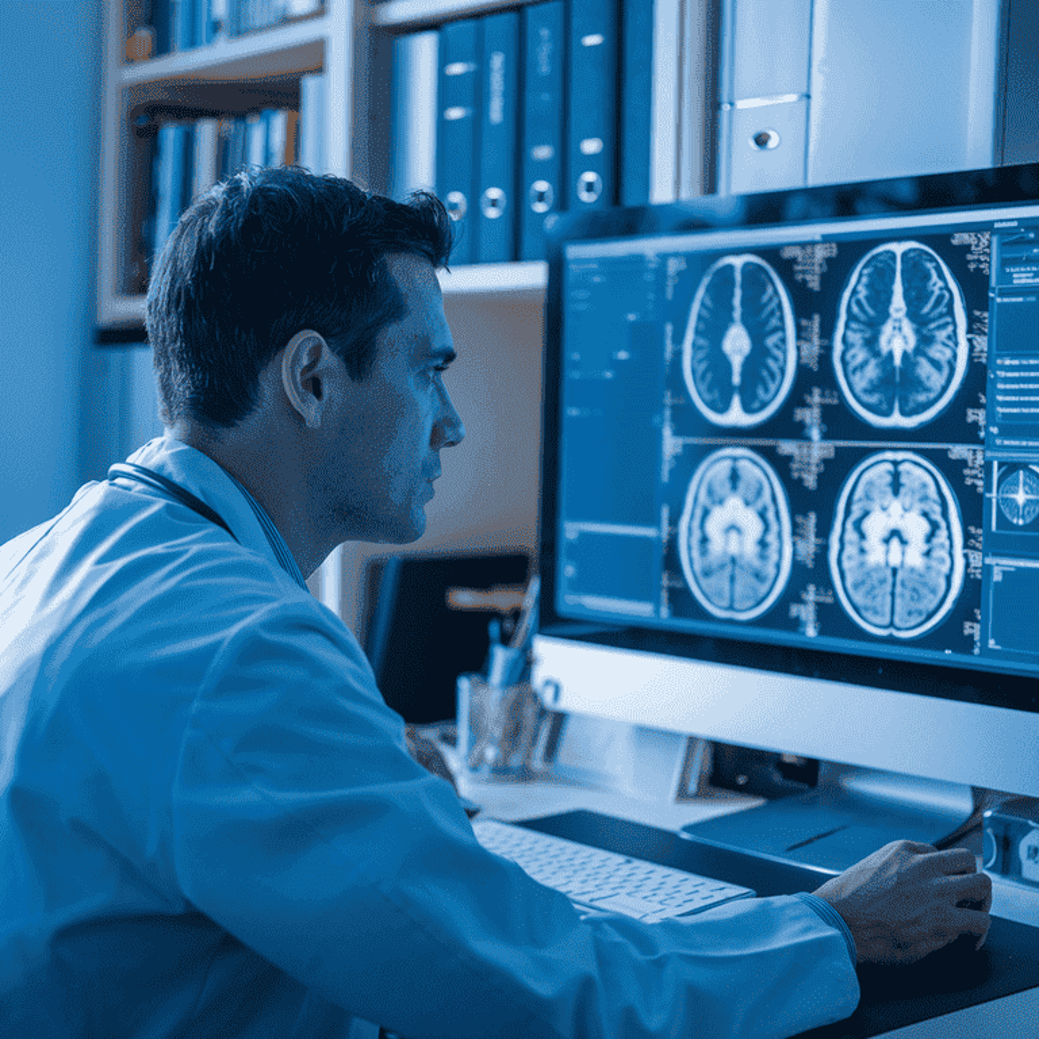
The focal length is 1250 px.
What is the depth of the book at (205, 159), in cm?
193.0
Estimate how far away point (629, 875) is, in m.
1.00
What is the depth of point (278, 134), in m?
1.84
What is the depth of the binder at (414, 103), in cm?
160.4
